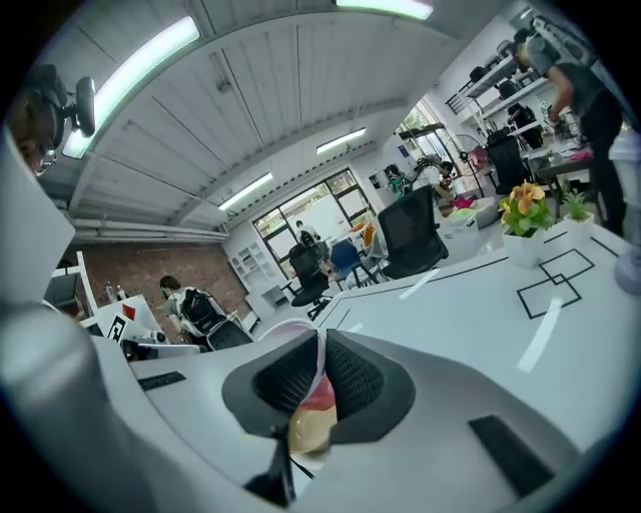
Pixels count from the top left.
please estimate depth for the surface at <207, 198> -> Somewhere near 226.1 centimeters.
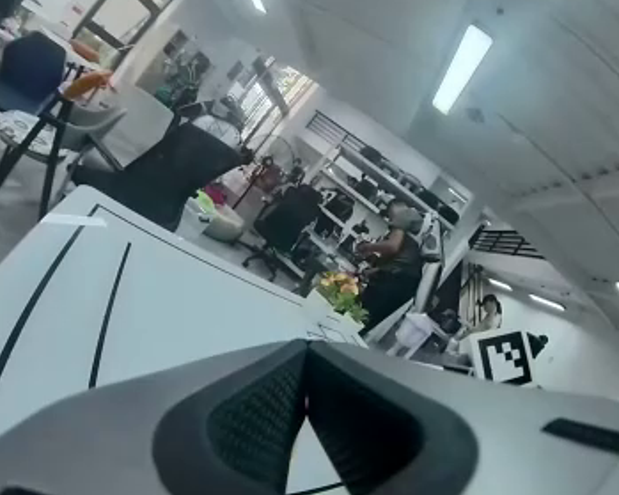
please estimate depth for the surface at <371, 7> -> Somewhere near 198.9 centimeters.
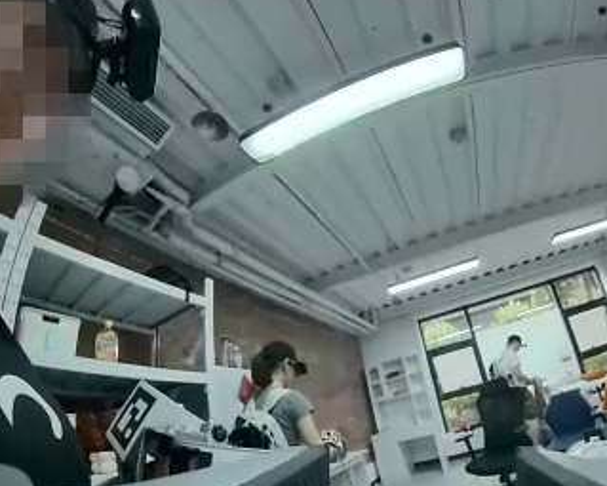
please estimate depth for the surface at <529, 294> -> Somewhere near 358.3 centimeters.
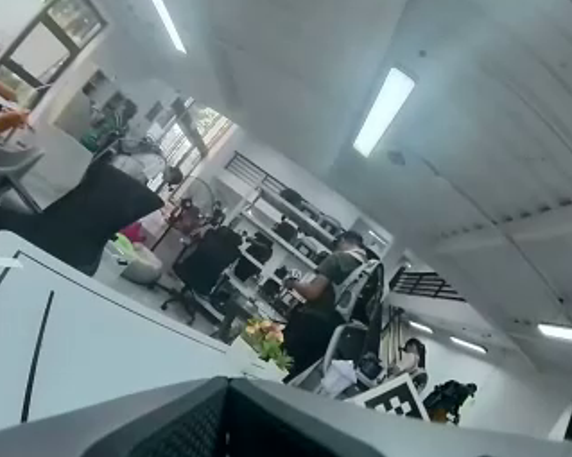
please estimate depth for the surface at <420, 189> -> Somewhere near 319.0 centimeters.
